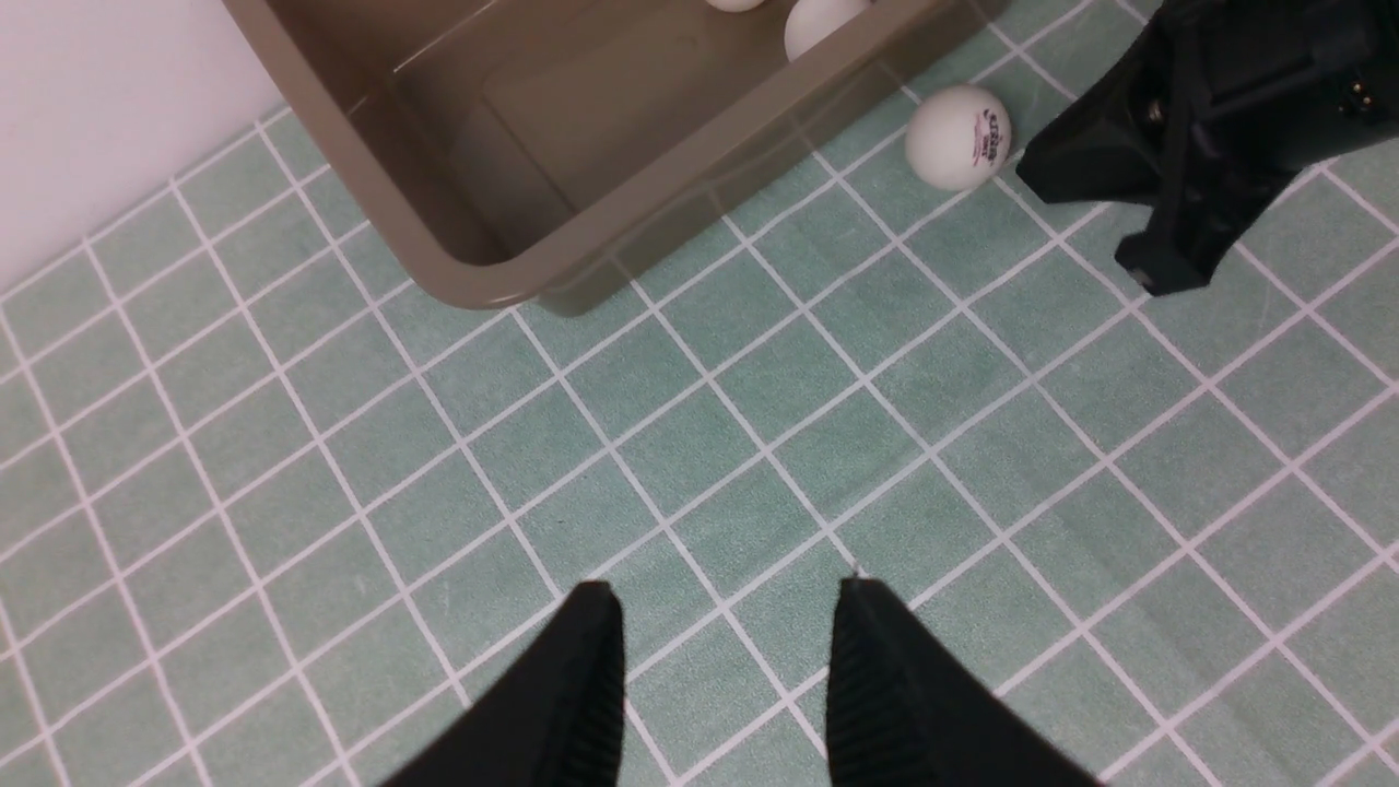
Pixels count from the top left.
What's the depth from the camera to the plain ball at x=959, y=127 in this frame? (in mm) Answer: ~389 mm.
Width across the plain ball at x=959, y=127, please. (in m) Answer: ~0.041 m.
